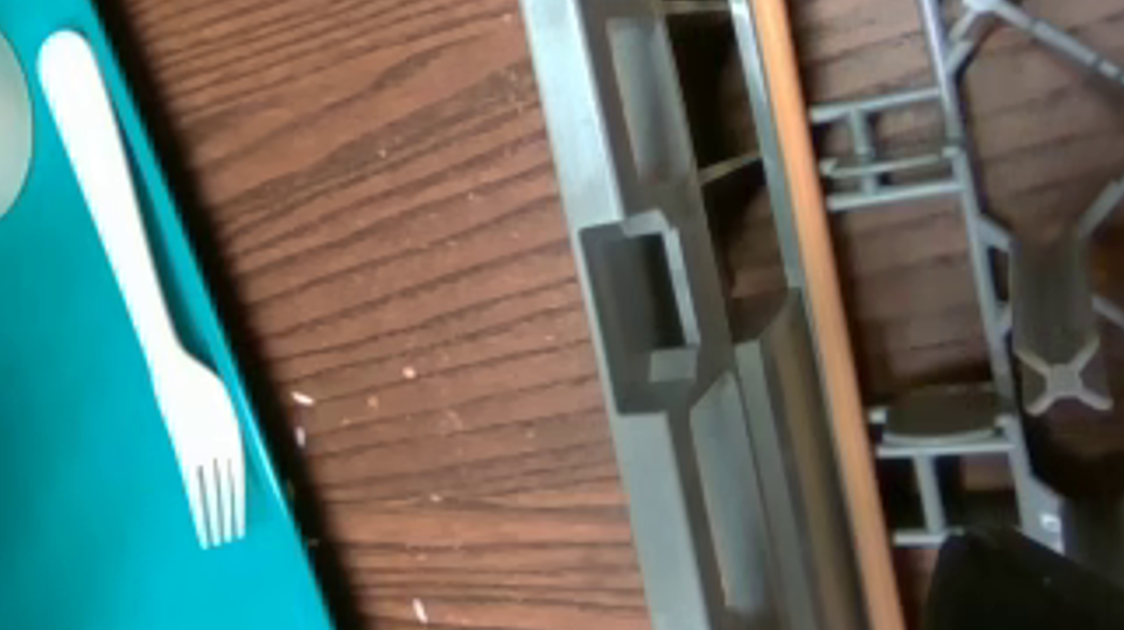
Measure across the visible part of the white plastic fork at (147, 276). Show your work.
True size ≈ 15.7 cm
Edge pixels: (64, 34), (238, 537)
Size in pixels = √((238 − 64)² + (537 − 34)²) = 532 px
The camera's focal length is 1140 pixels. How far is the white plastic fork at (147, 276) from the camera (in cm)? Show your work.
Distance from the camera = focal length × true size ÷ size in pixels = 1140 × 15.7 ÷ 532 = 33.6 cm
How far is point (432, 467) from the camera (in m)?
0.308
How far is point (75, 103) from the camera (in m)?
0.342
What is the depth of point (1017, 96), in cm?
23.1
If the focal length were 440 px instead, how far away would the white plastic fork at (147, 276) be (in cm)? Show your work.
Distance from the camera = focal length × true size ÷ size in pixels = 440 × 15.7 ÷ 532 = 13.0 cm
